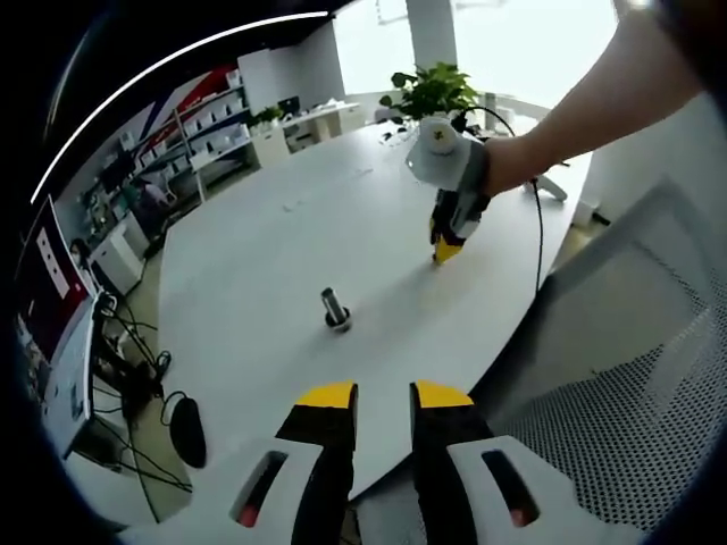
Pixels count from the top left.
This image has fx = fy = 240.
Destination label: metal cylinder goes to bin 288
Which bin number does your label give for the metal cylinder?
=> Bin 288
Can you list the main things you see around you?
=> I see a white table with a small metal cylinder and a black mouse on it, a hand holding another gripper, green plants, a mesh chair, cables and shelves.
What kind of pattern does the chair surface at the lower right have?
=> A mesh of small holes
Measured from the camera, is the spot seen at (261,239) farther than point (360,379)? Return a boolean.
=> True
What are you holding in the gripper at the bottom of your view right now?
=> Nothing, your gripper's jaws are open and empty.
